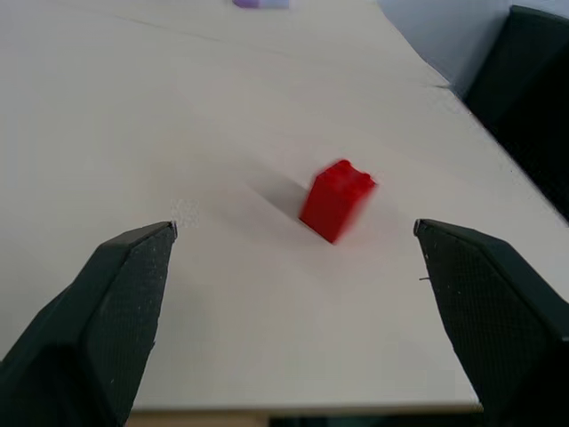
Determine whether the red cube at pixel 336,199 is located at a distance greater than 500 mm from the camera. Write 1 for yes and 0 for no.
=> 0
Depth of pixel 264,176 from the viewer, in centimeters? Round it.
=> 26 cm.
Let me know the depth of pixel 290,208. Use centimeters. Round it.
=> 24 cm.
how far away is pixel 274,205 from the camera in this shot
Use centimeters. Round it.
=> 24 cm.
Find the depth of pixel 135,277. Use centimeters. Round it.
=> 7 cm.
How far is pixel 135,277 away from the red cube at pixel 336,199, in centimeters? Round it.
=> 15 cm.
